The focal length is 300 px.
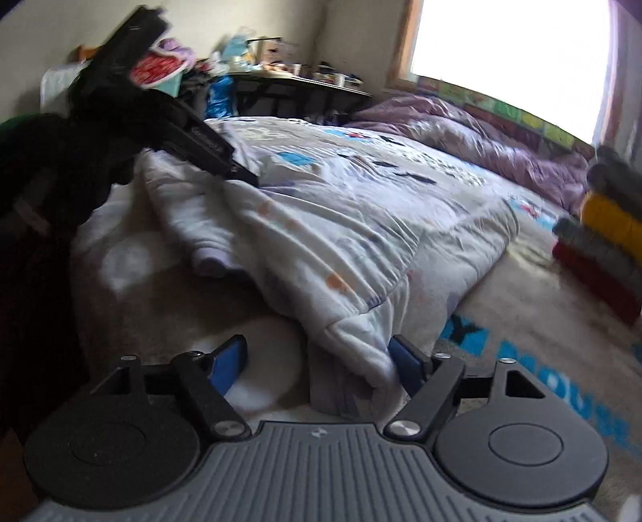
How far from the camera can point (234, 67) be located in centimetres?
137.0

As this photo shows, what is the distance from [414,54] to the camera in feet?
5.205

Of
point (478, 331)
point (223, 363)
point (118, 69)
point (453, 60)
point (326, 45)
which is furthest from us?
point (326, 45)

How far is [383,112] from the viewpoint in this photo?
1566mm

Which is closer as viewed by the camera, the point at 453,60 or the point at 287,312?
the point at 287,312

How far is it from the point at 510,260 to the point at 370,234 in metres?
0.237

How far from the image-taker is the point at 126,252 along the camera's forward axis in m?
0.198

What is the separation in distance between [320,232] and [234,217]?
0.066 meters

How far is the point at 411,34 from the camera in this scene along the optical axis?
59.21 inches

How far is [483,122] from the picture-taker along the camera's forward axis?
1369 mm

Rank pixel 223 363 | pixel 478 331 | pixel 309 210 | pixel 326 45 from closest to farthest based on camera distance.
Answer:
1. pixel 223 363
2. pixel 478 331
3. pixel 309 210
4. pixel 326 45

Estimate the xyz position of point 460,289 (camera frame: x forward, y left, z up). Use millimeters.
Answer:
(200, -104, -13)

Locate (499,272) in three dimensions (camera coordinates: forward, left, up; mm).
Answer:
(288, -202, 0)

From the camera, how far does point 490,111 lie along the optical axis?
1359 millimetres

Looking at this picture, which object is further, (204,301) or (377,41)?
(377,41)

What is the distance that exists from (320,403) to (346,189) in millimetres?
251

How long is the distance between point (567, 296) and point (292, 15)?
2.467m

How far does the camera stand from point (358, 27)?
1.689 m

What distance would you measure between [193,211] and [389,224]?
158 millimetres

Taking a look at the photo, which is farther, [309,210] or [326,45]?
[326,45]

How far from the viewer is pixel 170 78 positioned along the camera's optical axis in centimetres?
96.3

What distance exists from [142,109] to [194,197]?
10.2cm

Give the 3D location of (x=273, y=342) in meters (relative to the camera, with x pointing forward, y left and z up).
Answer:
(0.161, 0.024, -0.039)
